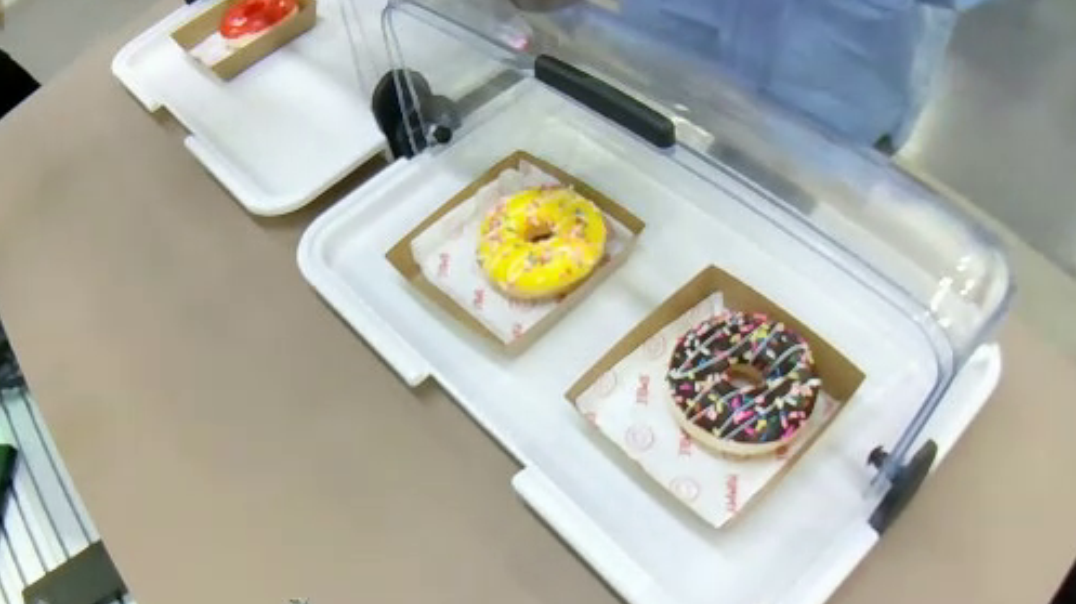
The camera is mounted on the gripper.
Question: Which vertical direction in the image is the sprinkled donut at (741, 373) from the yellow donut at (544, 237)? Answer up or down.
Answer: down

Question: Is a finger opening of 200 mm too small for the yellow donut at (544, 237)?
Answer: No

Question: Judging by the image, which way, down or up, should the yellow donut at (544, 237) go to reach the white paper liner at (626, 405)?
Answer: down

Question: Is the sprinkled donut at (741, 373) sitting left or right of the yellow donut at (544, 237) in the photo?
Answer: right

